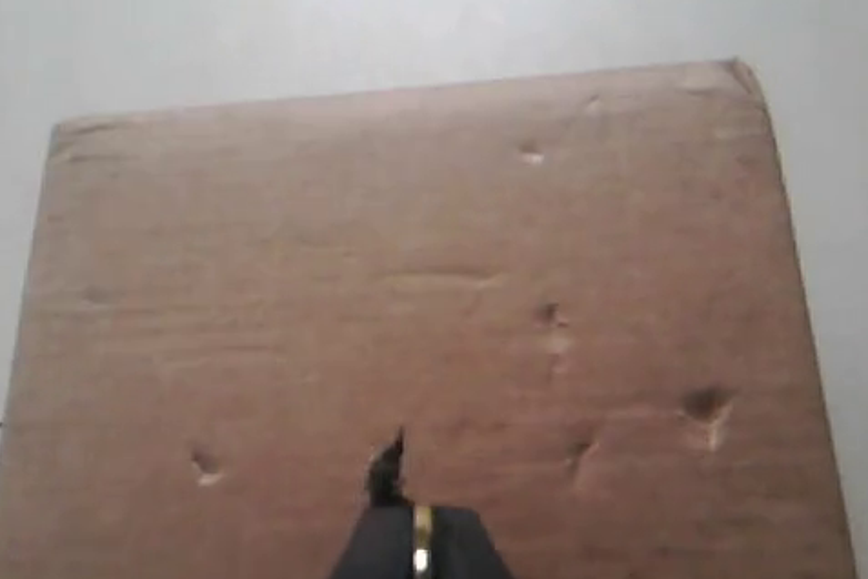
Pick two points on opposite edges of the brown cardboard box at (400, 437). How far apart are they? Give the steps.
Real span ≈ 13.0 cm
Opposite edges: (4, 437), (828, 437)
Span in the image = 828 - 4 = 824 px
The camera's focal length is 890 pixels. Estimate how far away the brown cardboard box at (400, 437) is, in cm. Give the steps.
Distance = focal length × real span / span in the image = 890 × 13.0 / 824 = 14.0 cm
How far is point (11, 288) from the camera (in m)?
0.286
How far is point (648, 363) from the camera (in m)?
0.138
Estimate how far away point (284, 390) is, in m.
0.146
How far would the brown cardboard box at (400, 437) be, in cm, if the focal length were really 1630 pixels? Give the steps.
Distance = focal length × real span / span in the image = 1630 × 13.0 / 824 = 25.7 cm
